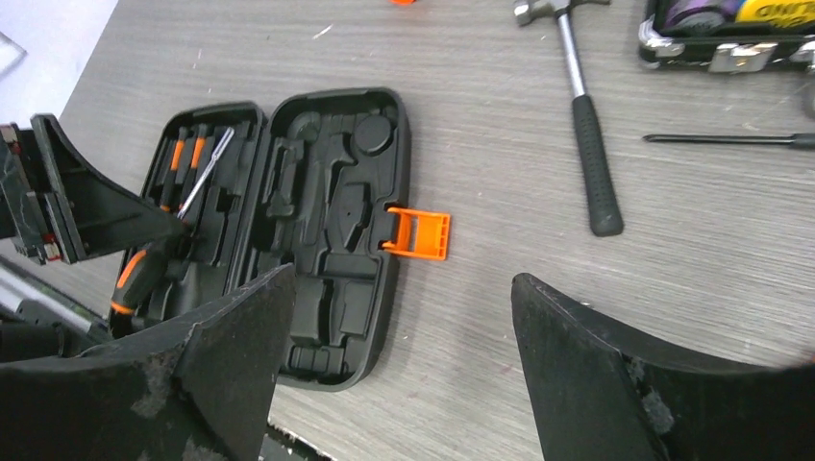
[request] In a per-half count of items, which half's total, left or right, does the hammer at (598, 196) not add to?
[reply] Left
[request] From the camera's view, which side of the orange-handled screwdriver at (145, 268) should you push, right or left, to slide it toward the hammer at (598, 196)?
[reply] Left
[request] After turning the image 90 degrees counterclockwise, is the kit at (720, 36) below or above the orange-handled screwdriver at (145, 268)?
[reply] Above
